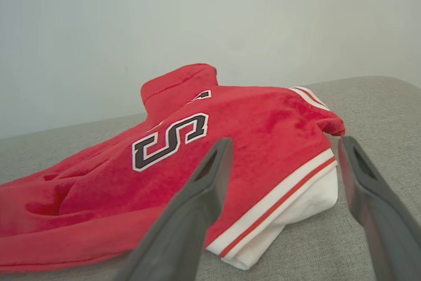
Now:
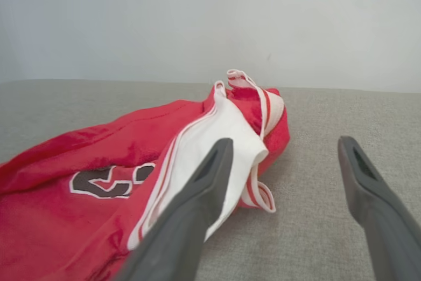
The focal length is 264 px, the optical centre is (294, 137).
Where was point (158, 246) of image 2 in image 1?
on the gripper
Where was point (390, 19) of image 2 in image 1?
[252, 26]
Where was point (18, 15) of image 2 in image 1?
out of view
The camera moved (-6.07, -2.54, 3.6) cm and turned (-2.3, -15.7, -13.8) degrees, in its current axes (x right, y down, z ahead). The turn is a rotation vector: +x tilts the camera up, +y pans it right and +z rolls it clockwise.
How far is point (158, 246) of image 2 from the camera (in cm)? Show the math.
In image 1: it moves with the camera, so can't triangulate
Depth: about 6.4 cm
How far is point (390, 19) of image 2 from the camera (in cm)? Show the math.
In image 1: (252, 26)
Lens distortion: small
With the camera's turn undone = (252, 26) rotated by (2.3, 15.7, 13.8) degrees = (354, 14)
Parallax in x = 354 - 390 = -36 px
Pixels from centre = 354 - 294 = 60 px
Depth = (focal length * move right - pixels from centre * move ahead) / parallax = (264 * (-6.07) - 60 * 3.6) / (-36) = (-1602.48 - 216) / (-36) = -1818.48 / (-36) = 50.5 cm
